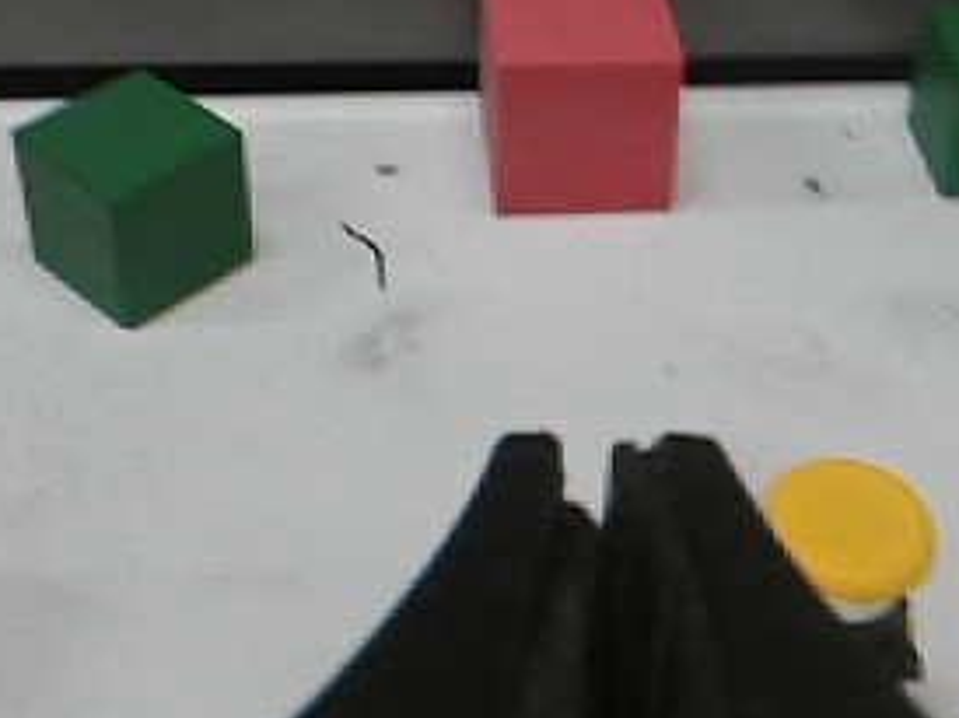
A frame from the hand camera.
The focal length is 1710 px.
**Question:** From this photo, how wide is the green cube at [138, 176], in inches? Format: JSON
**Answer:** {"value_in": 2.8}

